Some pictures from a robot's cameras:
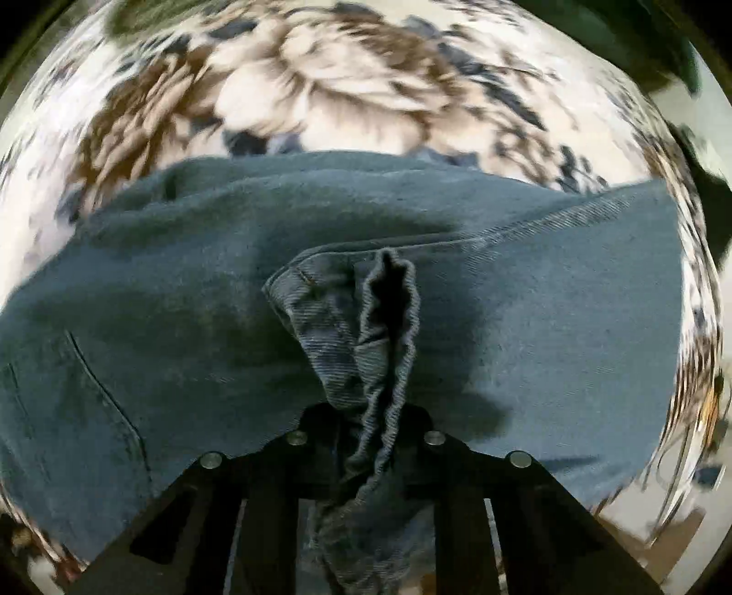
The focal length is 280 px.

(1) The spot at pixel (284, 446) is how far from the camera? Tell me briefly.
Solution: 2.9 in or so.
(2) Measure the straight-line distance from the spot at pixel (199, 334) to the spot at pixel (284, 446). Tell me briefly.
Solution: It's about 2.5 in.
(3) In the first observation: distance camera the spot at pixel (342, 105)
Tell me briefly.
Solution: 7.3 in or so.
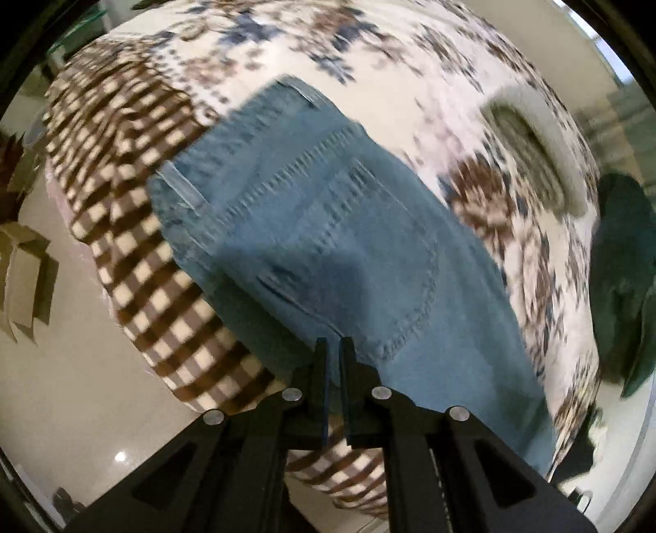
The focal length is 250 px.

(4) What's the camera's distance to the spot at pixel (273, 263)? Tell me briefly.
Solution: 7.3 in.
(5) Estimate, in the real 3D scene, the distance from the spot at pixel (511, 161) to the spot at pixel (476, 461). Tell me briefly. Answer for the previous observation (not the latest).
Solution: Around 8.6 in, point to point.
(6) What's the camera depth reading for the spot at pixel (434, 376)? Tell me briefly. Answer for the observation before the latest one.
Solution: Roughly 4.3 in.
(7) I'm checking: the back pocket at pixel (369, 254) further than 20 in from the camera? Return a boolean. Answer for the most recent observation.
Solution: false
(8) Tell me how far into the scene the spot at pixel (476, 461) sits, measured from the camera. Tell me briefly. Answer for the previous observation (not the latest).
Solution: 2.6 in.
